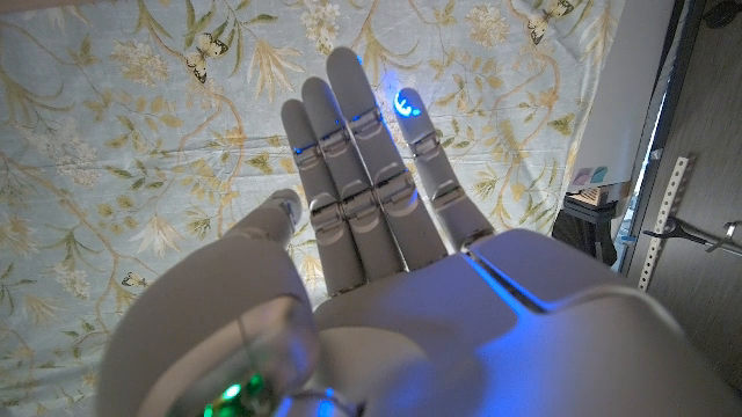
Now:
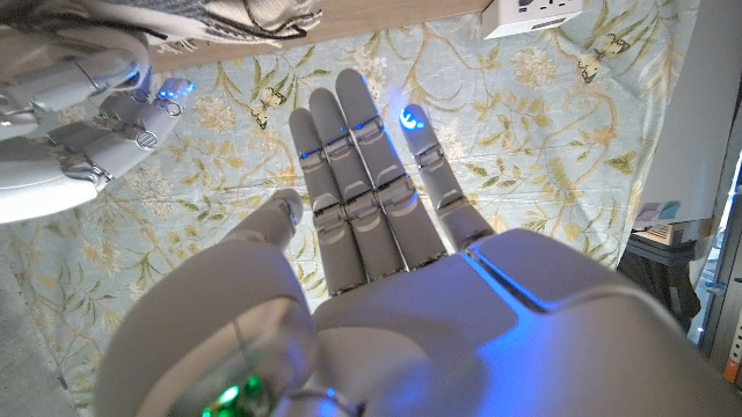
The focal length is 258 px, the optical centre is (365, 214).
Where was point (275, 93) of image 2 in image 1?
[214, 40]
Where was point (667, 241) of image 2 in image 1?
[595, 202]
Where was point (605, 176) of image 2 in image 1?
[548, 137]
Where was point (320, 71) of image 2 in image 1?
[265, 16]
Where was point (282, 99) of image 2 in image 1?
[223, 47]
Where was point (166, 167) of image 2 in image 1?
[84, 127]
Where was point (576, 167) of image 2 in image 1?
[524, 128]
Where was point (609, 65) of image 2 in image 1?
[555, 27]
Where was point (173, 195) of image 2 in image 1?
[97, 160]
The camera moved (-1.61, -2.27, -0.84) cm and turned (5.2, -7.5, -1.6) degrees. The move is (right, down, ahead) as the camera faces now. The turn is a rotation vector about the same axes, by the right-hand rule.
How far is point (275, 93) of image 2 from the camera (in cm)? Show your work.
Same point in image 1: (214, 40)
Lens distortion: small, but non-square pixels can throw off triangulation
Depth ≈ 55.0 cm
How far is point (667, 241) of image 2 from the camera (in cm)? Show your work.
Same point in image 1: (595, 202)
Lens distortion: small
Corrected for the turn = (595, 202) rotated by (-5.2, 7.5, 1.6) degrees = (664, 233)
Parallax in y = 233 - 241 = -8 px, too small to triangulate
Depth ≈ 139.1 cm
